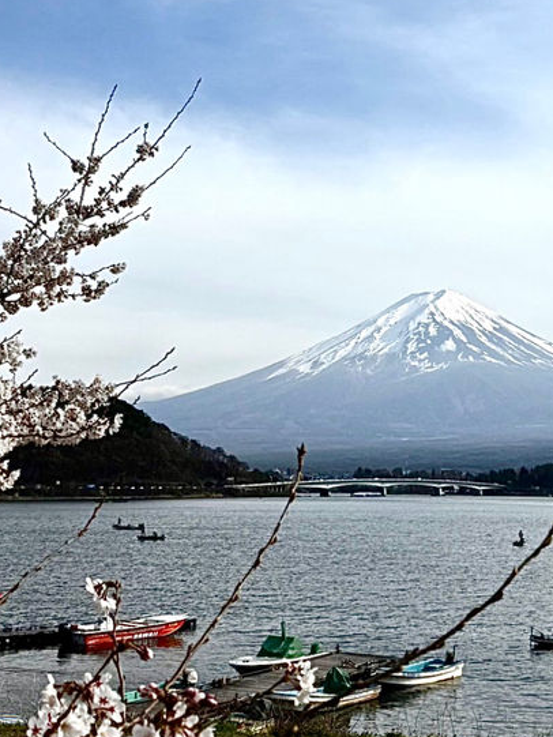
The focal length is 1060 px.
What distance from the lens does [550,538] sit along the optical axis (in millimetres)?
1675

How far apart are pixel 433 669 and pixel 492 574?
2264 centimetres

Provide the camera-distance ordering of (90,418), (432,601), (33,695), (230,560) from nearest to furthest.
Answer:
1. (90,418)
2. (33,695)
3. (432,601)
4. (230,560)

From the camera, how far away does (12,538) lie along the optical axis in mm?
55544

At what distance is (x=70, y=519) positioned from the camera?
74710 millimetres

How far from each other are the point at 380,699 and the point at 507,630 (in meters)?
9.82

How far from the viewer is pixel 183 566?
142 ft

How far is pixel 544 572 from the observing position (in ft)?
143

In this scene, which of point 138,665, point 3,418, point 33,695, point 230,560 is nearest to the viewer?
point 3,418

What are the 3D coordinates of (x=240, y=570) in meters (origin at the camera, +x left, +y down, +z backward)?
(1.38, 7.75, -41.07)

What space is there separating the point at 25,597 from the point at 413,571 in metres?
15.2

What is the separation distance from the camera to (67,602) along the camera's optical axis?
104ft

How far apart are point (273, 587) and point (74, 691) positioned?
33.9 metres

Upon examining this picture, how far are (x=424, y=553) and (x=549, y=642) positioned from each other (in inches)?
1072

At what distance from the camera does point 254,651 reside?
71.7ft

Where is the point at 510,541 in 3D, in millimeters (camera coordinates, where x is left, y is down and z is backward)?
(-13163, 9743, -59559)

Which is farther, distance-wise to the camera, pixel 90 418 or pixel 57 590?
pixel 57 590

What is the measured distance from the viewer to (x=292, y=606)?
1188 inches

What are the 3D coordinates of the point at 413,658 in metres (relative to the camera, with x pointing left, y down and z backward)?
(-0.22, 0.46, -1.67)

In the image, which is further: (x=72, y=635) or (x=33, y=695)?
(x=72, y=635)

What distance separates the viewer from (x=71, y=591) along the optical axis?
113 ft

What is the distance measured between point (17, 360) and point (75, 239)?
81 cm

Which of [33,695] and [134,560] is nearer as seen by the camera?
[33,695]
